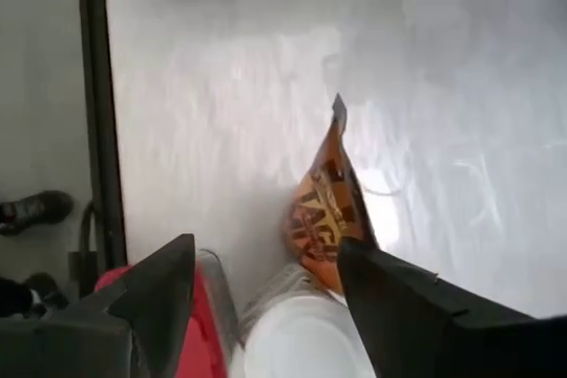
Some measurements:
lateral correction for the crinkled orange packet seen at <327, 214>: Right.
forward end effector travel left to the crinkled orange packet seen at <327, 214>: 1.1 inches.
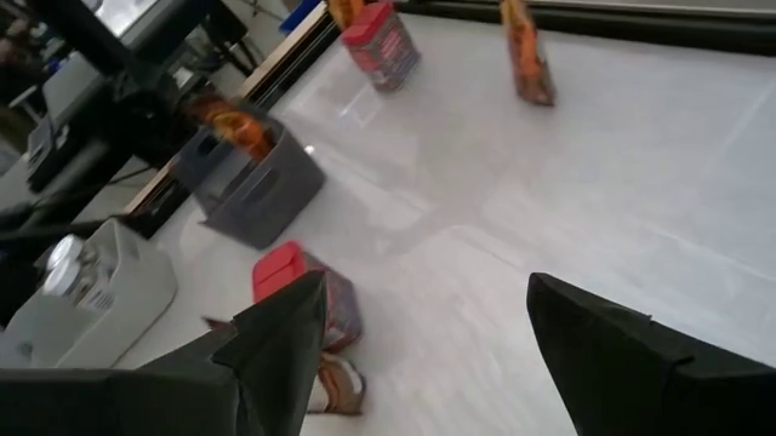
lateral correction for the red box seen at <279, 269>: Left.
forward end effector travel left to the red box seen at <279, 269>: 6.8 inches.
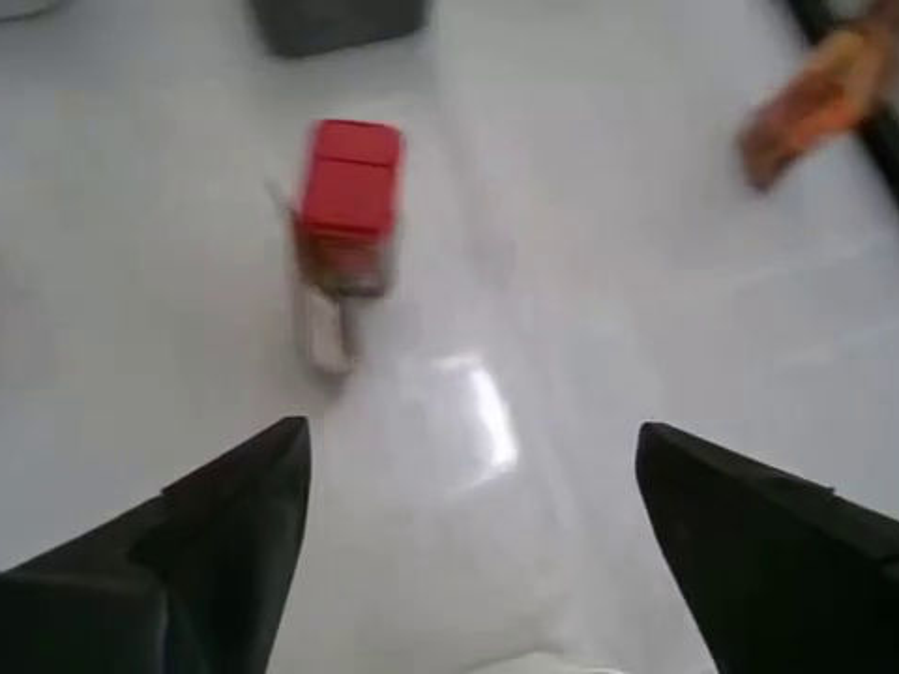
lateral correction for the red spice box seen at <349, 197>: Left.
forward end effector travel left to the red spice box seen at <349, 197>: 8.0 inches.
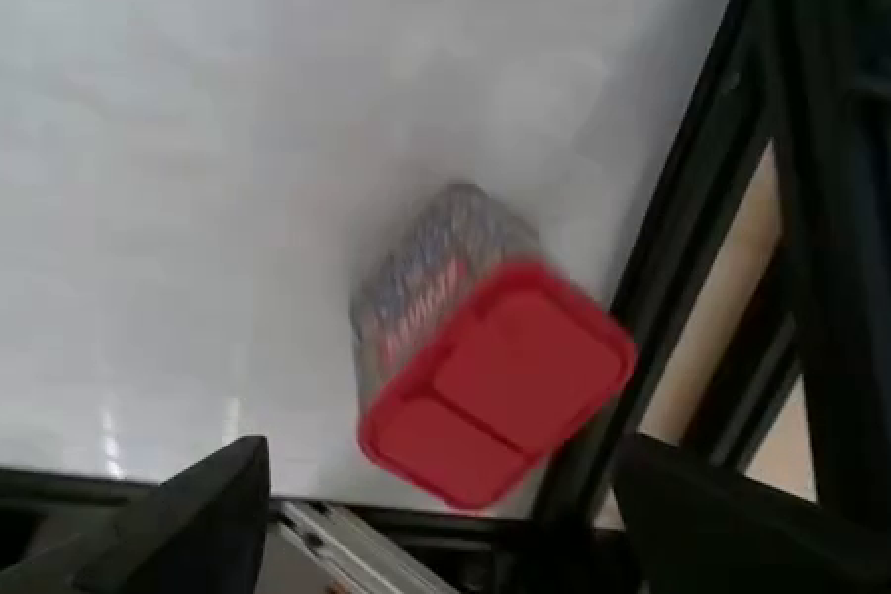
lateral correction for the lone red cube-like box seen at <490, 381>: Right.
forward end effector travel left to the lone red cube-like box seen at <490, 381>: 1.8 inches.
